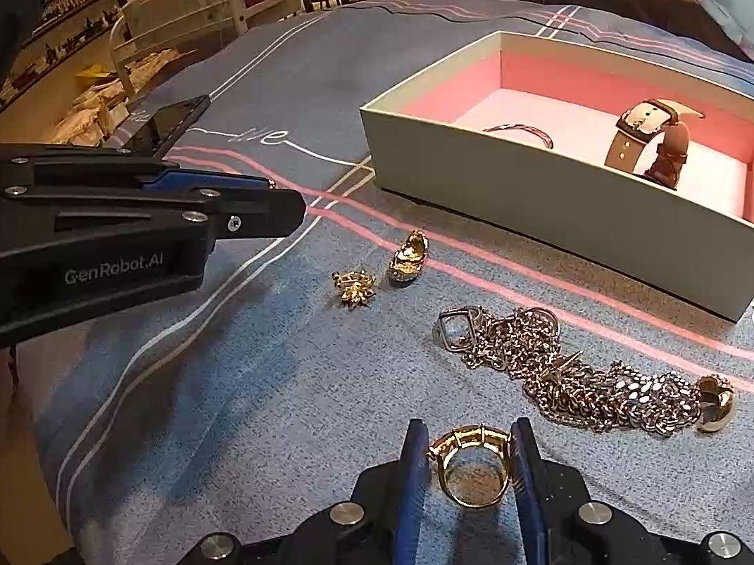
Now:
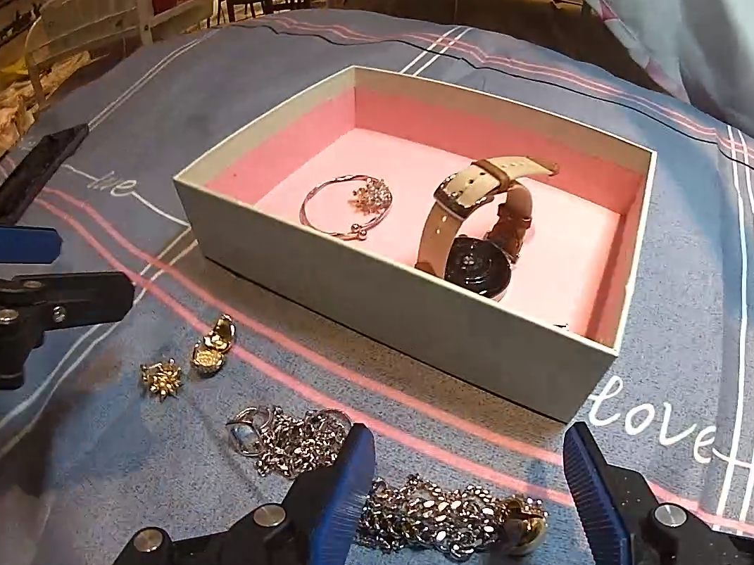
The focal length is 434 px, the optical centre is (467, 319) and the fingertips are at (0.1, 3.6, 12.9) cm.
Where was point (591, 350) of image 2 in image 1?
out of view
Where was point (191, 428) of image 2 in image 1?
[389, 330]
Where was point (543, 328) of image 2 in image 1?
[730, 218]
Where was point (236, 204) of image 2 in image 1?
[439, 123]
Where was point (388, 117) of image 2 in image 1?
[532, 78]
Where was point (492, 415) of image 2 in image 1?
[676, 313]
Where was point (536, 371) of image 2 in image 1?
[719, 265]
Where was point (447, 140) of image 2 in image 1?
[589, 98]
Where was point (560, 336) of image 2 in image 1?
[743, 225]
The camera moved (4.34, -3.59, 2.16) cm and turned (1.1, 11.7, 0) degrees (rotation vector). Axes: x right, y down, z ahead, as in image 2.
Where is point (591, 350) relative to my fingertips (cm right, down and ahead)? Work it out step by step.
Same point in image 1: out of view, so can't triangulate
Depth by eye ≈ 12.6 cm
Right of the camera = (x - centre x) · depth / focal length = (591 - 467) · 12.6 / 434 = 3.6 cm
Down from the camera = (y - centre y) · depth / focal length = (350 - 319) · 12.6 / 434 = 0.9 cm
From the fingertips = (right, down, depth) - fingertips = (3.6, 0.9, 12.6) - (0.1, 3.6, 12.9) = (3.5, -2.7, -0.3) cm
Between the fingers? no
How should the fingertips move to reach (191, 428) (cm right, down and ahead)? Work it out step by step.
Same point in image 1: (389, 330)
Lens distortion: too large to triangulate
Depth by eye ≈ 14.3 cm
Right of the camera ≈ -11.0 cm
Down from the camera ≈ 4.3 cm
From the fingertips = (right, down, depth) - fingertips = (-11.0, 4.3, 14.3) - (0.1, 3.6, 12.9) = (-11.1, 0.7, 1.4) cm
Between the fingers? no
